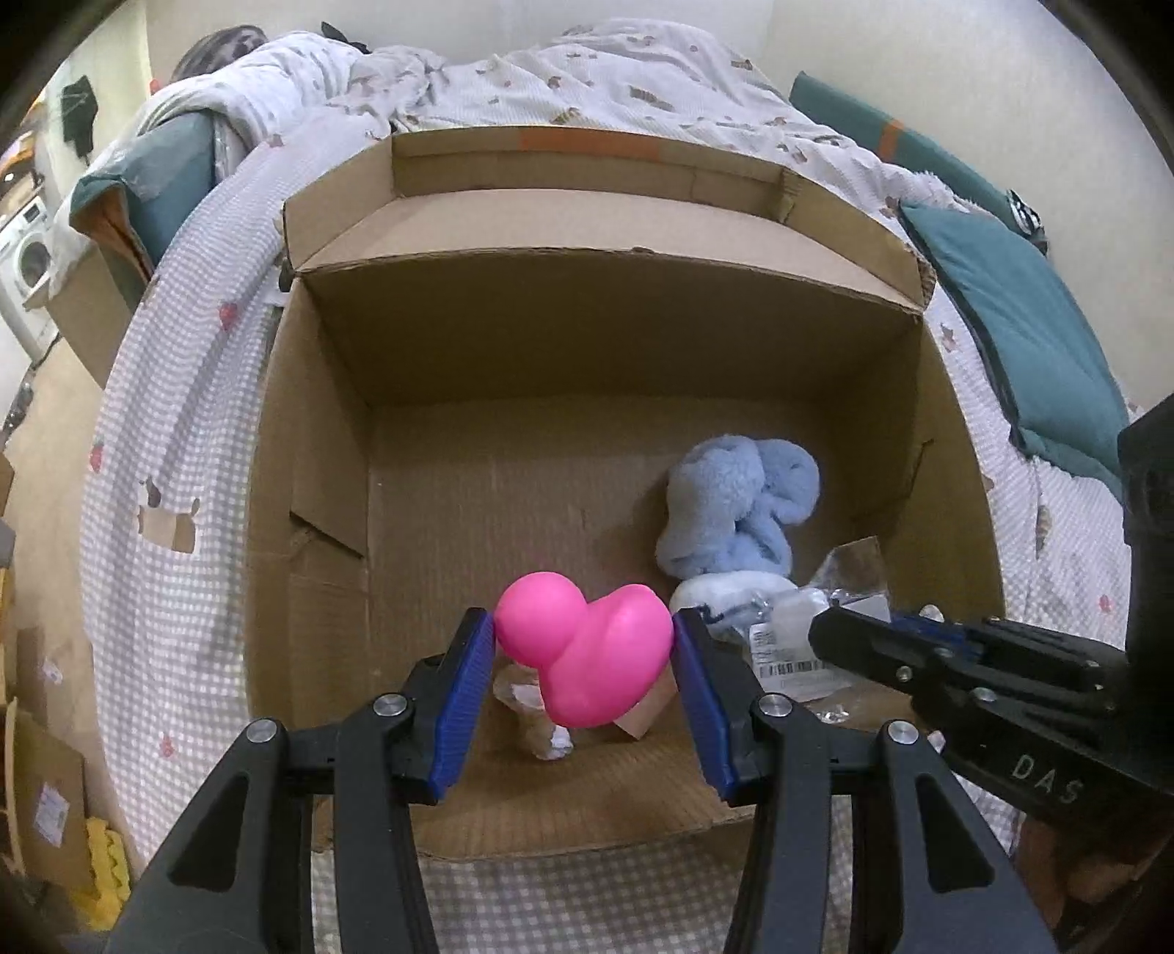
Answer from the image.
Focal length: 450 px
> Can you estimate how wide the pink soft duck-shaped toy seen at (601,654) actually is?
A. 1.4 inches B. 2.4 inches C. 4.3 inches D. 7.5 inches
A
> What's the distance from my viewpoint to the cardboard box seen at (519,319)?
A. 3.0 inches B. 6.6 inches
B
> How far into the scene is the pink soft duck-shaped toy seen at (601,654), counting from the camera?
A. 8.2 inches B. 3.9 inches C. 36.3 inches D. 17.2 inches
B
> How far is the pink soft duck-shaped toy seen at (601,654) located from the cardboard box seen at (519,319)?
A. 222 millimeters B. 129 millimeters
B
